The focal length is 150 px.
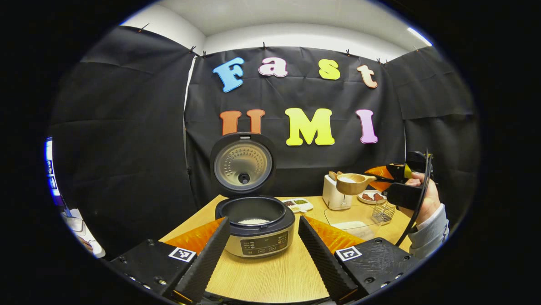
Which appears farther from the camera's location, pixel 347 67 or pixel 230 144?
pixel 347 67

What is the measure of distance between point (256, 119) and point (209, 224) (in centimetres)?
88.6

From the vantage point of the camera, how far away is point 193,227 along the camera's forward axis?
422 millimetres

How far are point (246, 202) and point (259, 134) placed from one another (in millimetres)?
256

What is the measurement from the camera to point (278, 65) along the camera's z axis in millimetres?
933

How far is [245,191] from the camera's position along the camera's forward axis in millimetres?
476

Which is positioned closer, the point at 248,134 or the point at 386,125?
the point at 248,134

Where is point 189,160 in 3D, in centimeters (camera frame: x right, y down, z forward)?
(-57.6, 5.9, 91.4)

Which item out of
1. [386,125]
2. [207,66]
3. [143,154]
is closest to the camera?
[143,154]

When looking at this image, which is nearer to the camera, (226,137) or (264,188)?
(226,137)

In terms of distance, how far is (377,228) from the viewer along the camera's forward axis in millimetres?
362

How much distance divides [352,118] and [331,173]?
51.4 centimetres

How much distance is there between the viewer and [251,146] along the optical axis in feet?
1.469

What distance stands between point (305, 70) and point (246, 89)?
1.562 ft

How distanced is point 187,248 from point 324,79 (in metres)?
1.191

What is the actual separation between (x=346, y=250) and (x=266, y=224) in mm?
281

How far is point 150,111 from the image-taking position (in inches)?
24.58

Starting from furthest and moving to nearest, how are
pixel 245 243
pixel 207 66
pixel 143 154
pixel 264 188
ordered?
pixel 207 66
pixel 143 154
pixel 264 188
pixel 245 243

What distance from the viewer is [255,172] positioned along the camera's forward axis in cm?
49.3

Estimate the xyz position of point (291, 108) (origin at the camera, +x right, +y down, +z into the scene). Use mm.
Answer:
(143, -341, 942)

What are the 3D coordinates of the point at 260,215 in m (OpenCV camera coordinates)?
(-0.033, 0.247, 0.461)

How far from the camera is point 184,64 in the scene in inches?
30.98

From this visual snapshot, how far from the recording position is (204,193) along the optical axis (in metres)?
0.923
